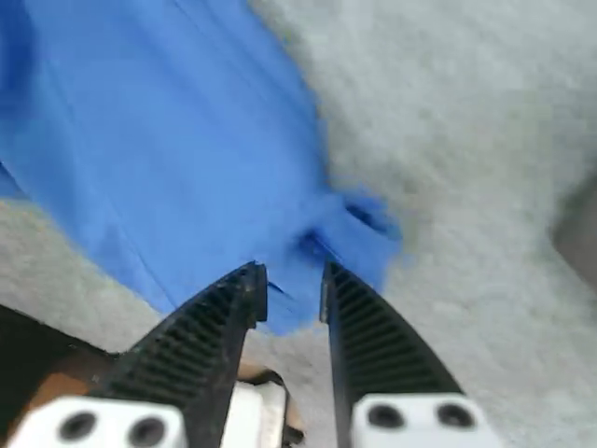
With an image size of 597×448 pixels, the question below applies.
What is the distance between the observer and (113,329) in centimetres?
25.0

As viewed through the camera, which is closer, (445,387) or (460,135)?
(445,387)

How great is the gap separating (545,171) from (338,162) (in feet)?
0.27

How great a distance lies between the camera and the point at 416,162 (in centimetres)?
17.3

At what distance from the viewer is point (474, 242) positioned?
19.3 centimetres

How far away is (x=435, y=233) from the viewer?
192 millimetres

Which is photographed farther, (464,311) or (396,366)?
(464,311)

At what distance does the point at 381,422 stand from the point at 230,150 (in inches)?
4.75

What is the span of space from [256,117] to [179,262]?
8.4 cm

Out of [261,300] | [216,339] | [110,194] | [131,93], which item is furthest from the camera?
[110,194]

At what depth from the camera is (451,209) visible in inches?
7.25

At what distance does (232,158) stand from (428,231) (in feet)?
0.30

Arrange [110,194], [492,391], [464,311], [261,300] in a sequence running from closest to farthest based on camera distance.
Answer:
[261,300]
[110,194]
[464,311]
[492,391]

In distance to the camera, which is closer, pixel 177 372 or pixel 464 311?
pixel 177 372

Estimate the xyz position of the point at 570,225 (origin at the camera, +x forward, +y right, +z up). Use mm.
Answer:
(168, 109, -2)

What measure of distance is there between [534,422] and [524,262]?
0.446 feet

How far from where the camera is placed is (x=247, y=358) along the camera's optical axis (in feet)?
0.83

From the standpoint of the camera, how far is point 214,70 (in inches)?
6.04

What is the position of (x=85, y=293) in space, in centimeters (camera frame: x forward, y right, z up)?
(23.3, -11.4, -4.1)

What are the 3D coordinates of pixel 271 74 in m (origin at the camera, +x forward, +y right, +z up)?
(0.153, -0.008, 0.053)

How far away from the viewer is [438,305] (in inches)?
8.54

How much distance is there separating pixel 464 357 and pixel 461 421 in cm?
17.9

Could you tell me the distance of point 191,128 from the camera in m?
0.17
